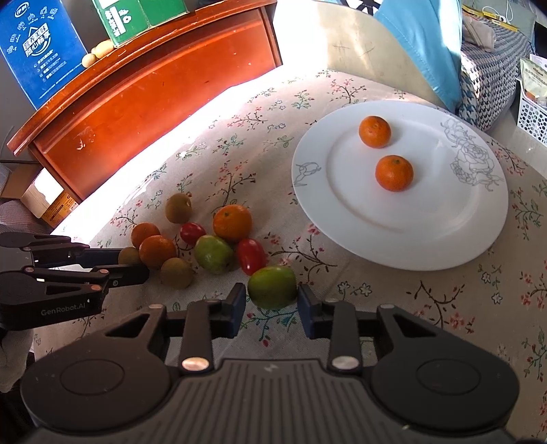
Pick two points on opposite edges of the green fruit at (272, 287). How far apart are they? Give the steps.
Actual span: about 2.5 cm
Edges: (272, 266), (272, 309)
Span in pixels = 309 - 266 = 43 px
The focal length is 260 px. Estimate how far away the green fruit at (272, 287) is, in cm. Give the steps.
Distance = focal length * actual span / span in pixels = 260 * 2.5 / 43 = 15.1 cm
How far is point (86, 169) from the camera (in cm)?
32.5
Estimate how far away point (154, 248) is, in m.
0.201
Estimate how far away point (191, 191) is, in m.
0.269
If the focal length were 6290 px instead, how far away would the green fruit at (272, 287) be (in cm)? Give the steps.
Distance = focal length * actual span / span in pixels = 6290 * 2.5 / 43 = 365.7 cm
